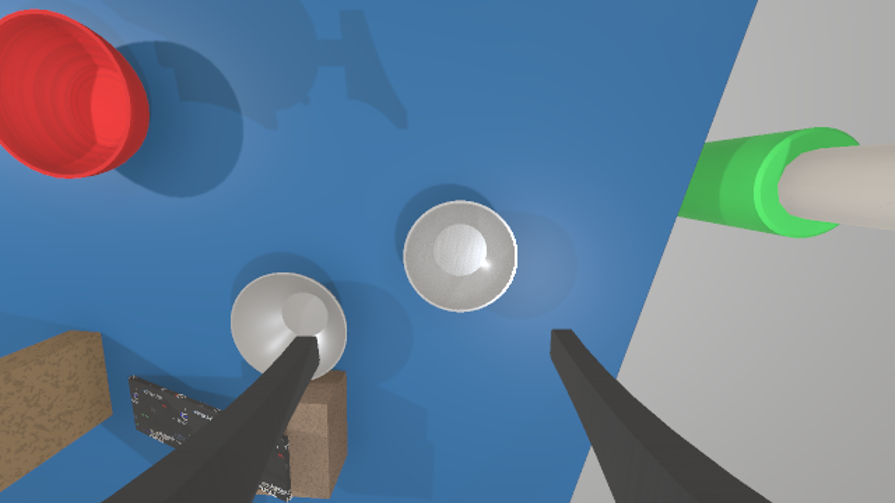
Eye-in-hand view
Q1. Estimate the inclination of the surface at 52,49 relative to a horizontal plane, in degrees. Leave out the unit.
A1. 56

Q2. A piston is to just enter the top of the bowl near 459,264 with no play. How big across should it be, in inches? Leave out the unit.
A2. 4

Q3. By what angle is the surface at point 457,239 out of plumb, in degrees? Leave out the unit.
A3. 90

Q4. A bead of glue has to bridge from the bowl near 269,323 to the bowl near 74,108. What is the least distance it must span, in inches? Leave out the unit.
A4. 5

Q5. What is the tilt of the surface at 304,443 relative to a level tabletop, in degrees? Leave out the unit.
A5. 0

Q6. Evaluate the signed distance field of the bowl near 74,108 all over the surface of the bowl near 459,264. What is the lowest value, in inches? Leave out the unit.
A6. 9

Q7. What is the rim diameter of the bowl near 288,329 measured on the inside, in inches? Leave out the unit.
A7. 4

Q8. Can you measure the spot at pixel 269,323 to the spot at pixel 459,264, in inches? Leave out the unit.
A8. 7

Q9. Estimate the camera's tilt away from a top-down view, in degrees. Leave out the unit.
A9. 12

